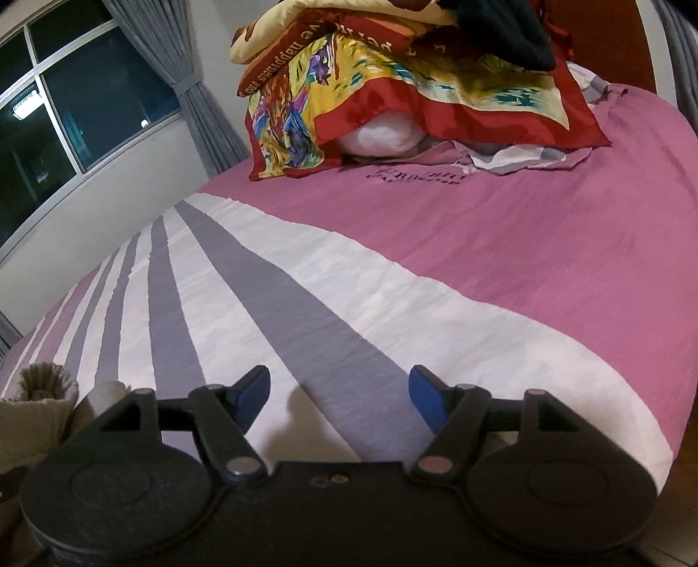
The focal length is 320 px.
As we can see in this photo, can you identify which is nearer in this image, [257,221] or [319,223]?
[319,223]

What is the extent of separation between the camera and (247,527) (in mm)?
40

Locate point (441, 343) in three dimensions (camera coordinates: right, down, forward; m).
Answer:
(0.052, 0.024, 0.166)

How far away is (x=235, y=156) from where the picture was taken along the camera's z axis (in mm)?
1744

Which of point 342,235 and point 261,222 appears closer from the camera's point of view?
point 342,235

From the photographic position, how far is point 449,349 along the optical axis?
16.1cm

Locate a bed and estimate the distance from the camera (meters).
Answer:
(545, 244), 0.194 meters

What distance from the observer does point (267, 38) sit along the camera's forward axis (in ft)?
1.565

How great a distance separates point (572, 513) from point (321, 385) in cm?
14.8

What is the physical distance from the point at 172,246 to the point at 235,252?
245mm

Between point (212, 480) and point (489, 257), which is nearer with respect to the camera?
point (212, 480)

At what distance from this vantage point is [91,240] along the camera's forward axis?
1.461 m

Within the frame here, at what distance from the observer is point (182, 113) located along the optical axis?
1.563 meters

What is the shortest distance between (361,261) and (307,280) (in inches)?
1.85

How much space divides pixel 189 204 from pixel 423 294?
93.8cm

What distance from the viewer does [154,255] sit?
56.3cm

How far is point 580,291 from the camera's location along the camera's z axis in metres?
0.151

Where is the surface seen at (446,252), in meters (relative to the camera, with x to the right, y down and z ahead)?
(0.076, -0.034, 0.231)
